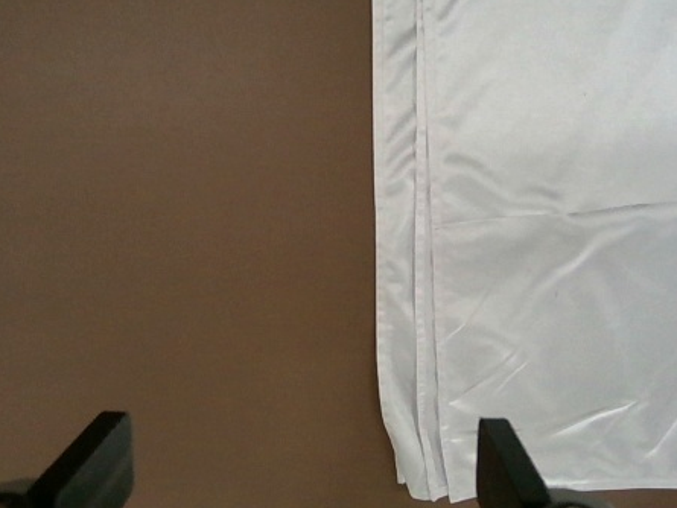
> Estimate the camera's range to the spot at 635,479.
It's 688 mm away.
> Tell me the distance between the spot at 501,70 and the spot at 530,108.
That's roughly 49 mm.
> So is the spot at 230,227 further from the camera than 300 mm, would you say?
Yes
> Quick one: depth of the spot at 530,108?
About 588 mm.
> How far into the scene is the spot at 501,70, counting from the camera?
579 mm or so.
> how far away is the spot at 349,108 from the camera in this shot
About 590 mm from the camera.
